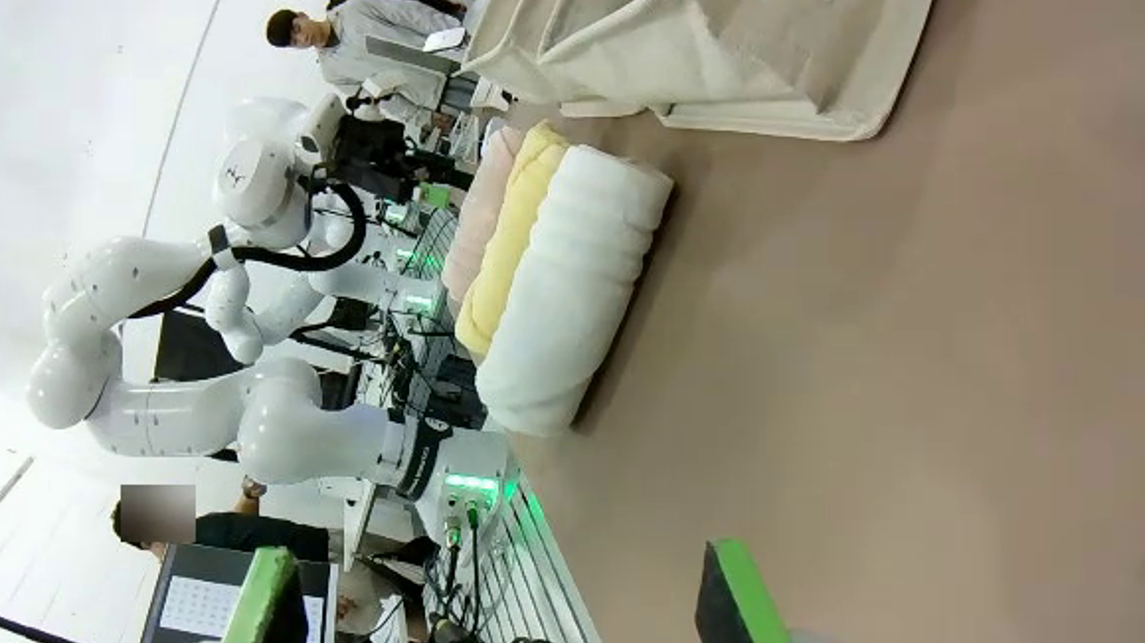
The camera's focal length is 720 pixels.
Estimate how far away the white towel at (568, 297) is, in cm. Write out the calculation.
Real span ≈ 20.5 cm
Edge pixels: (517, 430), (621, 160)
Span in pixels = sqrt((621 - 517)^2 + (430 - 160)^2) = 289 px
Depth = focal length * real span / span in pixels = 720 * 20.5 / 289 = 51.1 cm
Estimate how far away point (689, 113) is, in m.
0.48
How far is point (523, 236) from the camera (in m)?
0.64
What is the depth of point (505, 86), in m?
0.69
